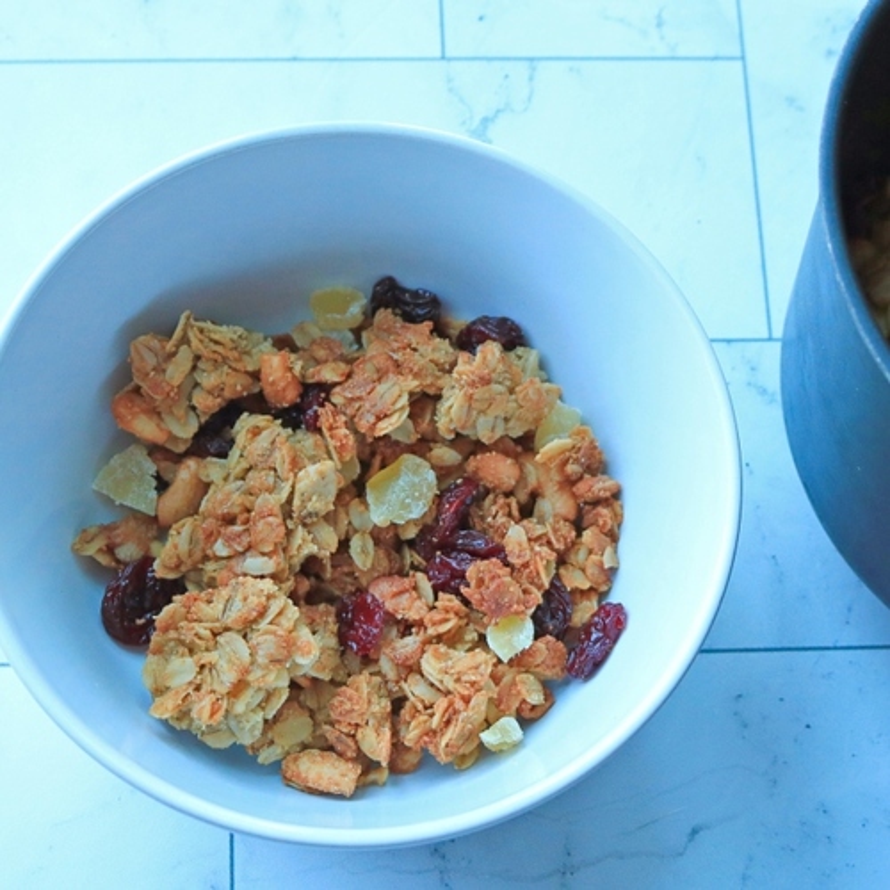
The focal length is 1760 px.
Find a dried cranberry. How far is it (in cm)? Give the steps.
Location: (136, 602)
Edge pixels: (116, 639), (153, 561)
Apparent size = √((153 - 116)² + (639 - 561)²) = 86 px
Physical size ≈ 1.5 cm
Depth = focal length · physical size / apparent size = 1760 · 1.5 / 86 = 30.7 cm
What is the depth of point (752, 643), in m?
0.335
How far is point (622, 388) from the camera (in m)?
0.309
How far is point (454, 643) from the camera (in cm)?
30.2
